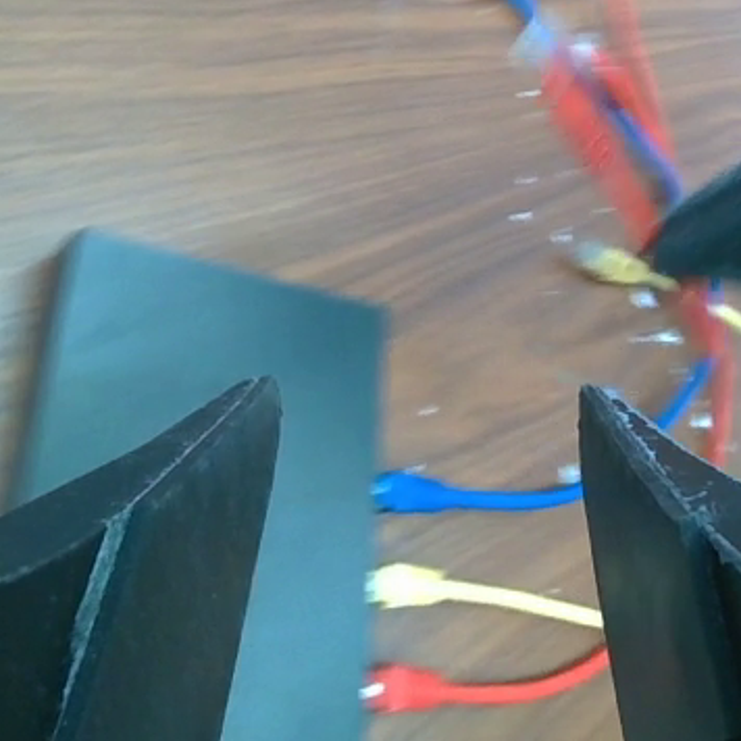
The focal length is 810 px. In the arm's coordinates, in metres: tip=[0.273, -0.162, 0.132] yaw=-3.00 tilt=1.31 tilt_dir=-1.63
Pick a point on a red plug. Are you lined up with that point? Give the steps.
Red plug: at (400, 685)
Spot straight below the gripper: (182, 475)
Gap right in the picture ≈ 0.070 m
Gap up in the picture ≈ -0.057 m
Picture right, in the arm's axes = (cos(yaw), sin(yaw)) = (cos(-3.00), sin(-3.00)) = (-0.990, -0.141)
Picture up, in the arm's axes = (-sin(yaw), cos(yaw)) = (0.141, -0.990)
Move = gap right * picture right + gap up * picture up = 0.070 * (-0.990, -0.141) + (-0.057) * (0.141, -0.990) = (-0.077, 0.047) m
Target = tip + move = (0.273, -0.162) + (-0.077, 0.047) = (0.196, -0.115) m
Distance to move = sqrt((-0.077)^2 + 0.047^2) = 0.090 m
Lined up (within 0.02 m)? 0.090 >= 0.02, so no
